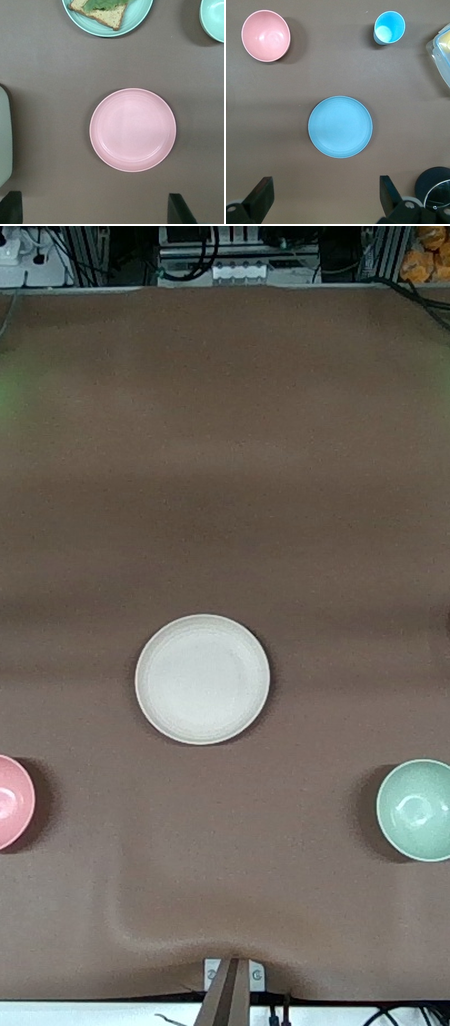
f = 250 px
What's the fingertip-to-target distance if the target is the pink plate at (132, 130)?
[A] 84cm
[B] 165cm
[C] 43cm
[D] 22cm
Answer: C
